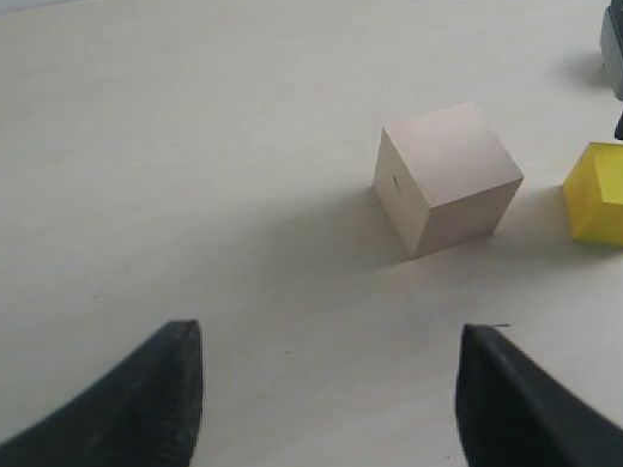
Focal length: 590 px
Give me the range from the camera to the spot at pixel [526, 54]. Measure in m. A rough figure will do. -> 0.60
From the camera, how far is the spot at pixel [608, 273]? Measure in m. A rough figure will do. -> 0.47
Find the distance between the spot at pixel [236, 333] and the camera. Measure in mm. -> 440
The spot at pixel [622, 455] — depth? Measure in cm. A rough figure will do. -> 7
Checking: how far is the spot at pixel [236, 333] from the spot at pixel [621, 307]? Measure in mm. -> 297
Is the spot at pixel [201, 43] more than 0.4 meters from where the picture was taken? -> Yes
